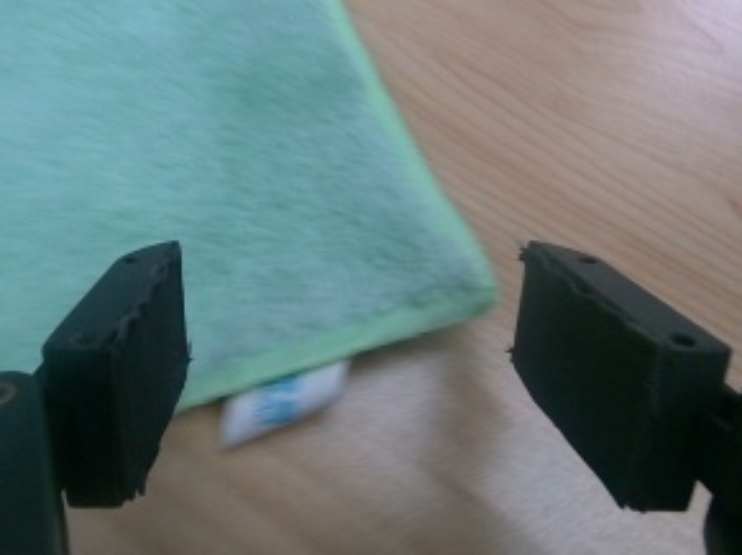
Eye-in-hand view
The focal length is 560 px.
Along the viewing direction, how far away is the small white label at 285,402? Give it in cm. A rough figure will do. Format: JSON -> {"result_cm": 12}
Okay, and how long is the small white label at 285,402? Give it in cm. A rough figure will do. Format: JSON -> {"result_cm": 3}
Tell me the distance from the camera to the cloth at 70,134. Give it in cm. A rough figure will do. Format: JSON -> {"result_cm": 14}
